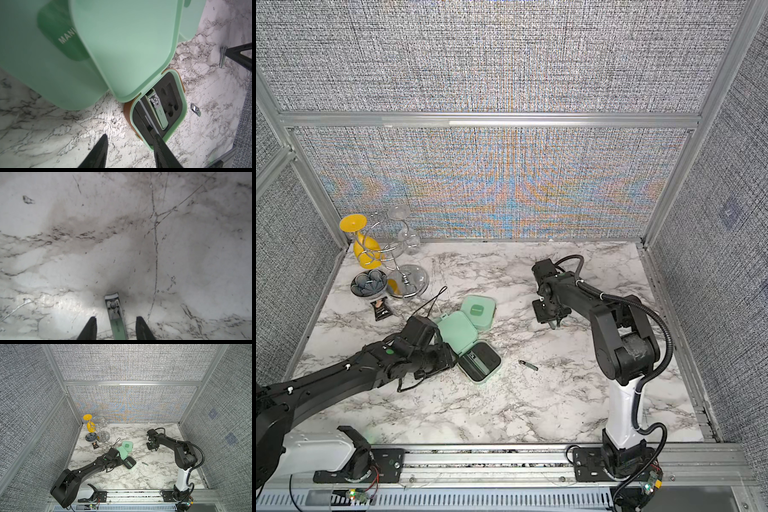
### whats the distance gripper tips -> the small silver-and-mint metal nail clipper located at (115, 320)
1.0 cm.

